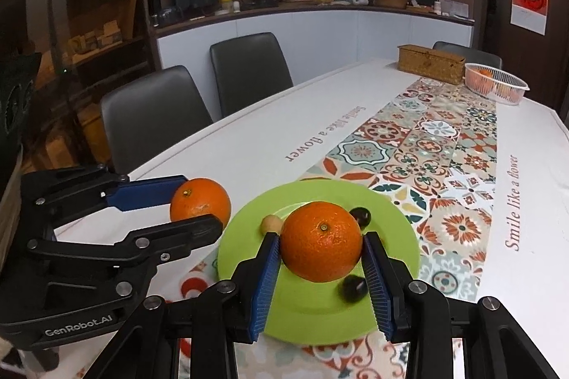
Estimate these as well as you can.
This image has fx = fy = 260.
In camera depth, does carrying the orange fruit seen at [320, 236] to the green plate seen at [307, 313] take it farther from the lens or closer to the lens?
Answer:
farther
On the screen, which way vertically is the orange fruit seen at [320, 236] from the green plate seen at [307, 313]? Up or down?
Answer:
up
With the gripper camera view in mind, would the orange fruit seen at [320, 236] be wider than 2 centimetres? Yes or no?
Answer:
yes
